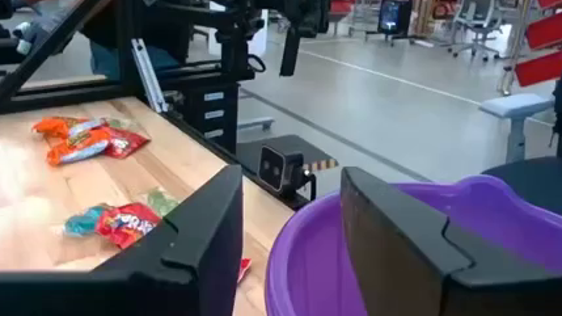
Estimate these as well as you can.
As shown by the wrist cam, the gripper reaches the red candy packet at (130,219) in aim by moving down.
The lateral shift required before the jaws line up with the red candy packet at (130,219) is 5 in left.
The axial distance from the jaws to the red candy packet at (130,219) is 9 in.
